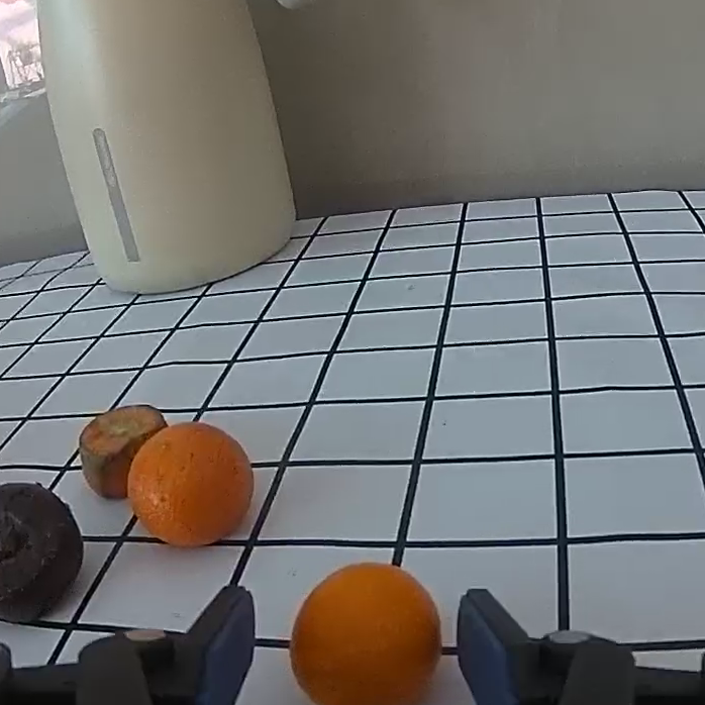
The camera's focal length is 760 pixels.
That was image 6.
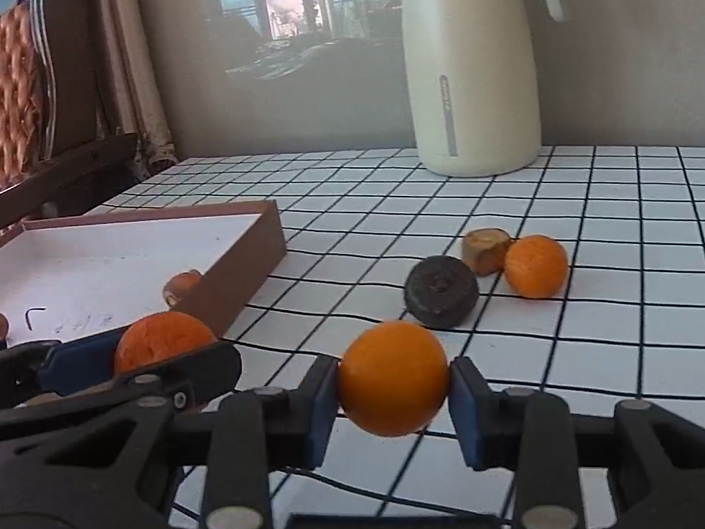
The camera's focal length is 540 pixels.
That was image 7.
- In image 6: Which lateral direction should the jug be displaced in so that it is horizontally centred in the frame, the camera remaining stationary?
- right
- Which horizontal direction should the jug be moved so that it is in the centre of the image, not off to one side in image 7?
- left
